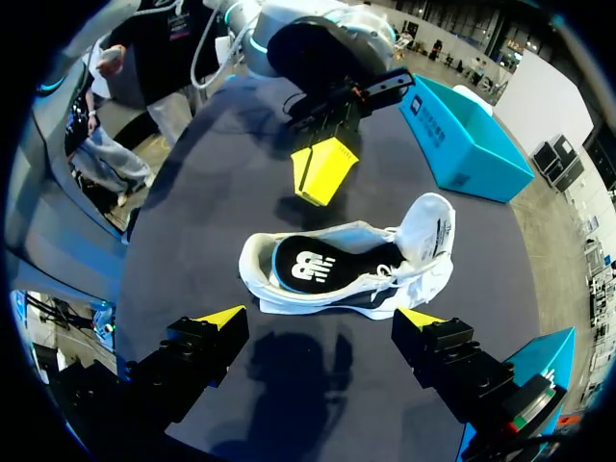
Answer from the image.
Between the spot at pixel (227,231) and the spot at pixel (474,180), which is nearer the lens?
The spot at pixel (227,231) is nearer.

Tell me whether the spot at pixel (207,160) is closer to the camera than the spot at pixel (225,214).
no

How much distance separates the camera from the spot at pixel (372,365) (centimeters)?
Its depth is about 23.3 centimetres.

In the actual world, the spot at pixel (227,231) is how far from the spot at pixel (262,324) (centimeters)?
Around 15.4 centimetres.

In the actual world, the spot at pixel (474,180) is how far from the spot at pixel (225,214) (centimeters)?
Looks like 51.5 centimetres.

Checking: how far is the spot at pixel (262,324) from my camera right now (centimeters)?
That's 24.6 centimetres.

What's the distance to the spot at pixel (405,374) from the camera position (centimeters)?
Its depth is about 22.7 centimetres.

